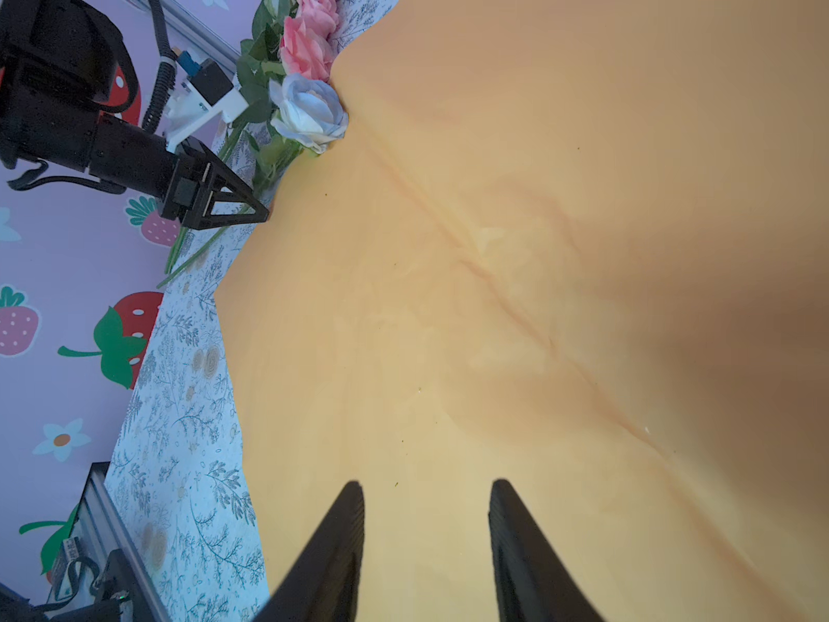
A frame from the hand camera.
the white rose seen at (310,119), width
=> That'd be about 8.4 cm.
